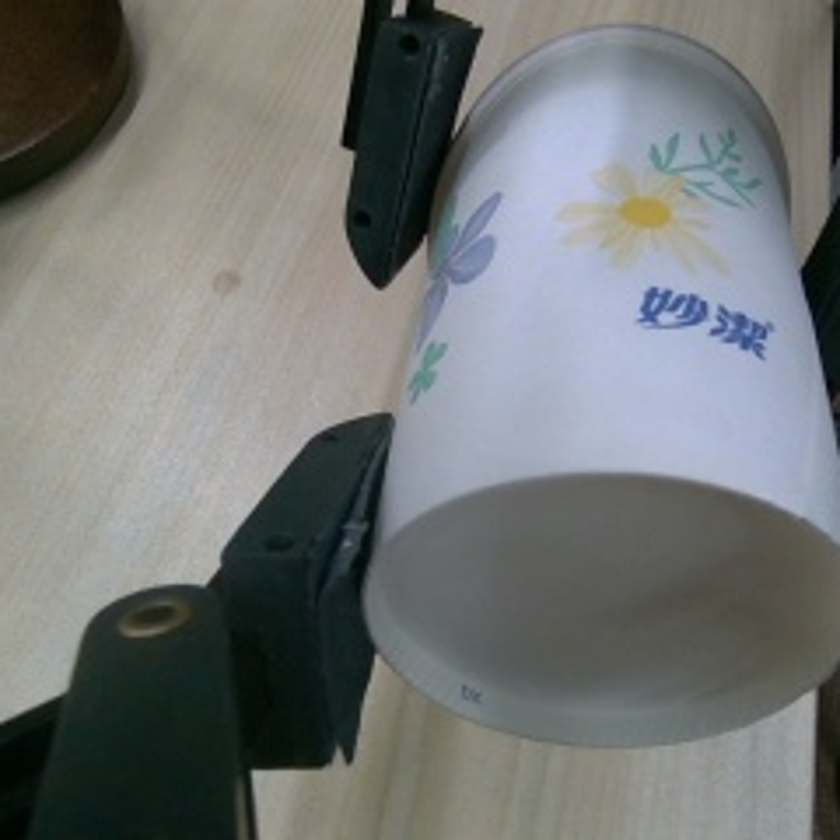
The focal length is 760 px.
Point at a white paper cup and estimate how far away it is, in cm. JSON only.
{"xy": [614, 589], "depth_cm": 7.1}
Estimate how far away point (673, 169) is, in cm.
8.4
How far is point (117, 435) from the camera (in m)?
0.15
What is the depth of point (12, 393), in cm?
15.2
